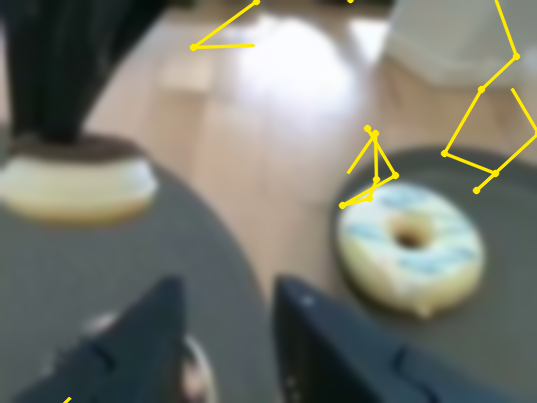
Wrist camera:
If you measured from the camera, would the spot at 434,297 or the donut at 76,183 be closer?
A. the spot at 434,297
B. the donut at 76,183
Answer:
B
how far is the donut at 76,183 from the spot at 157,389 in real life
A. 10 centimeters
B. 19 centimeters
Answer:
A
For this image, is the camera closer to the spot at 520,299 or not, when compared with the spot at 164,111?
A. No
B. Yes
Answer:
B
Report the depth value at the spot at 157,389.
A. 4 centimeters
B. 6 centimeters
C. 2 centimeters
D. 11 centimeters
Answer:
B
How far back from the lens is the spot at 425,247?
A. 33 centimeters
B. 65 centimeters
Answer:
A
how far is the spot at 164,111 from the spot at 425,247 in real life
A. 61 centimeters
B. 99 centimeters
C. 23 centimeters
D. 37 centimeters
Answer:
C
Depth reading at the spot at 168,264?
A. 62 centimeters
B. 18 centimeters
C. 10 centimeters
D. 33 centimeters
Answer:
D
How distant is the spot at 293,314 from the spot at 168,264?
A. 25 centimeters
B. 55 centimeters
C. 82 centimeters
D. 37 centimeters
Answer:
A
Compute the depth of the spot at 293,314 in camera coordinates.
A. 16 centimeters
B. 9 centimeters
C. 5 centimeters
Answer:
B
